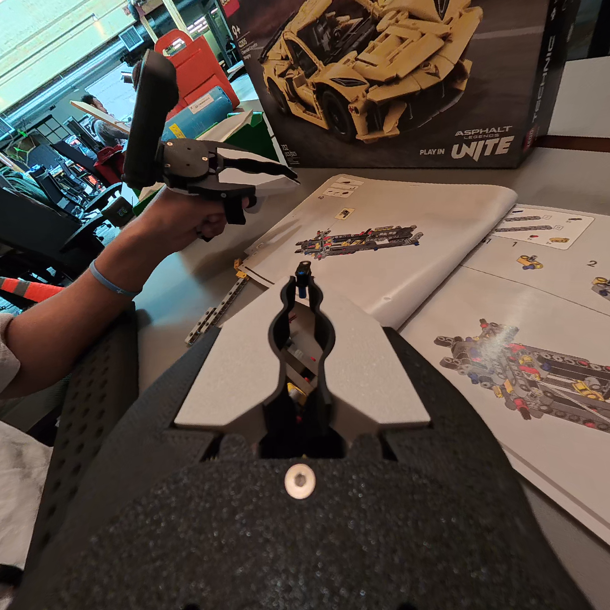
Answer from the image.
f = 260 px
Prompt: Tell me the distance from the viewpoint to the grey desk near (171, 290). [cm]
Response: 41.6 centimeters.

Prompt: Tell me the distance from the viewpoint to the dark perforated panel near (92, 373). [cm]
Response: 32.1 centimeters.

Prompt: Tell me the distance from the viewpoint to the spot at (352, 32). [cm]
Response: 26.6 centimeters.

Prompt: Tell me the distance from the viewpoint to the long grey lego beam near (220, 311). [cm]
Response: 31.4 centimeters.

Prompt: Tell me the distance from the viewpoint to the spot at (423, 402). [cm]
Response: 6.9 centimeters.

